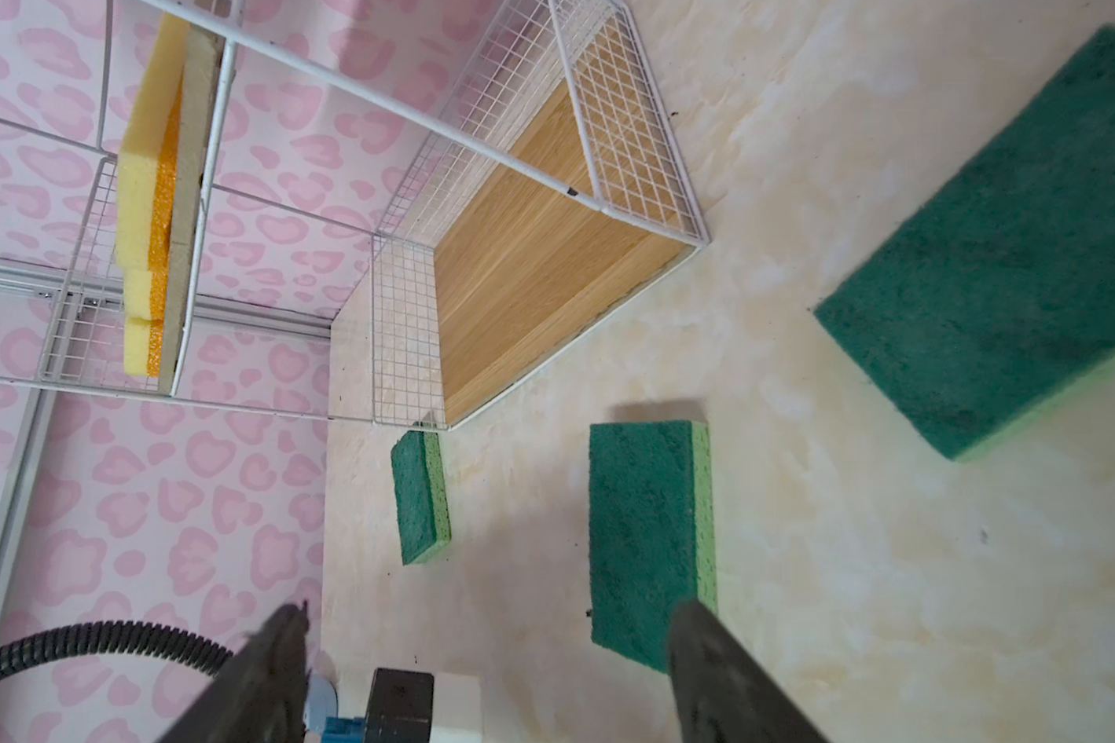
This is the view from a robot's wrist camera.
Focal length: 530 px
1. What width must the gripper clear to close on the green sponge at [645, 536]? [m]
To grasp the green sponge at [645, 536], the gripper must open about 0.071 metres.
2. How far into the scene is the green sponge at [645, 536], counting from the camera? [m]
Relative to the camera, the green sponge at [645, 536] sits at a depth of 0.276 metres.
